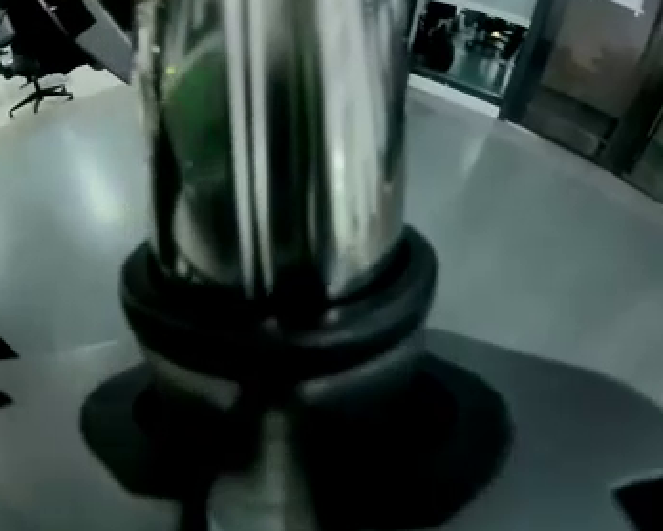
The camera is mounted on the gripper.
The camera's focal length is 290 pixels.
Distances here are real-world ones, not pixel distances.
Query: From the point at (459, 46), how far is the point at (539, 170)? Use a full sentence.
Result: The point at (459, 46) and the point at (539, 170) are 1.05m apart.
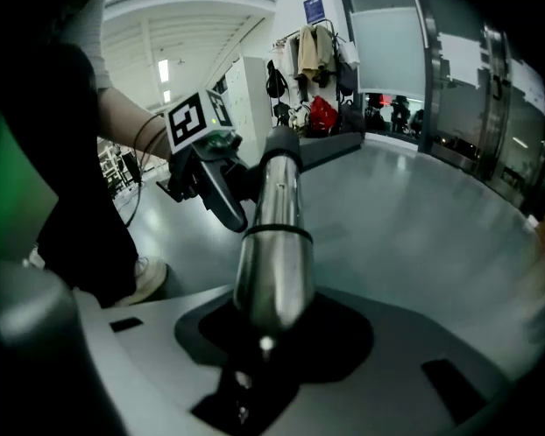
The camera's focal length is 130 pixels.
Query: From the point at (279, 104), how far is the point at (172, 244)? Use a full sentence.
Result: The point at (279, 104) and the point at (172, 244) are 2.18m apart.
